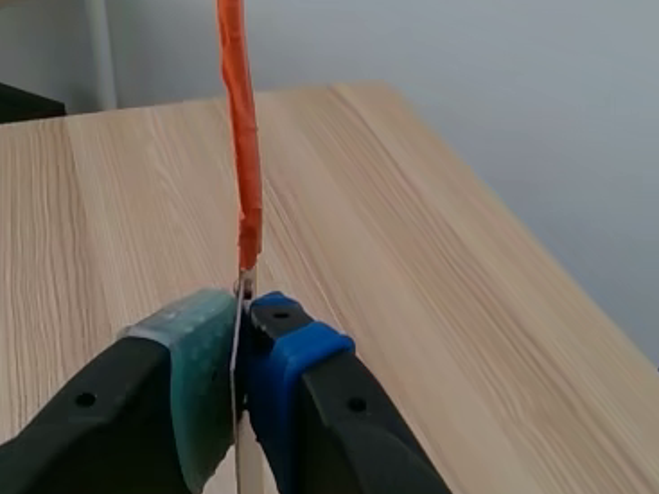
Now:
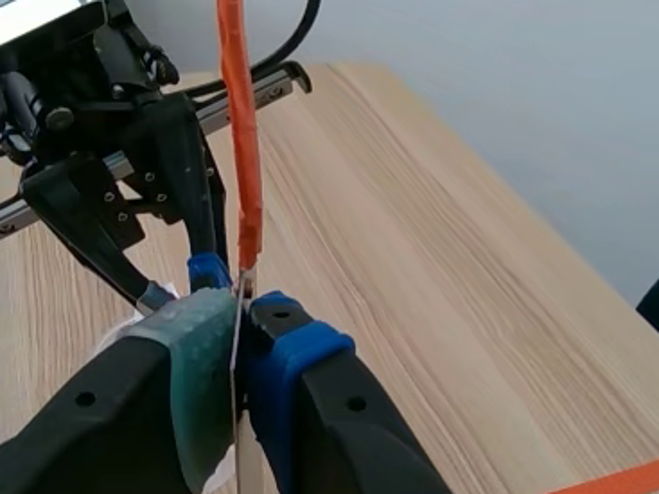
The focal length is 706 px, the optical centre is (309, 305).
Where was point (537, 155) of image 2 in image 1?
[550, 173]
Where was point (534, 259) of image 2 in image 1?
[554, 319]
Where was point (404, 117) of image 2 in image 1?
[411, 150]
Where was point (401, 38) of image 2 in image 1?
[405, 51]
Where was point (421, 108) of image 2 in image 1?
[428, 139]
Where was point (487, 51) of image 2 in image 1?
[497, 66]
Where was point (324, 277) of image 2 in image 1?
hidden
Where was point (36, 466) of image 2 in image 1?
on the gripper
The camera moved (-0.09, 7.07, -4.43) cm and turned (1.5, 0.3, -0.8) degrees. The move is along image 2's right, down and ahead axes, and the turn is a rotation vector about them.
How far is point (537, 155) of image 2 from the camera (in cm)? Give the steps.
Match in image 1: (550, 173)
Lens distortion: small
Without the rotation = (550, 173) rotated by (-1.5, -0.3, 0.8) degrees = (546, 196)
Disparity in y = 196 - 155 = 41 px
Pixels from centre = 196 - 305 = -109 px
Depth = (focal length · move down - pixels from centre · move ahead) / disparity = (706 · 7.07 - (-109) · (-4.43)) / 41 = (4991.42 - 482.87) / 41 = 4508.55 / 41 = 110.0 cm
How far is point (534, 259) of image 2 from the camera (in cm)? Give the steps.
Match in image 1: (554, 319)
Lens distortion: small
Without the rotation = (554, 319) rotated by (-1.5, -0.3, 0.8) degrees = (550, 341)
Disparity in y = 341 - 259 = 82 px
Pixels from centre = 341 - 305 = 36 px
Depth = (focal length · move down - pixels from centre · move ahead) / disparity = (706 · 7.07 - 36 · (-4.43)) / 82 = (4991.42 - (-159.48)) / 82 = 5150.9 / 82 = 62.8 cm
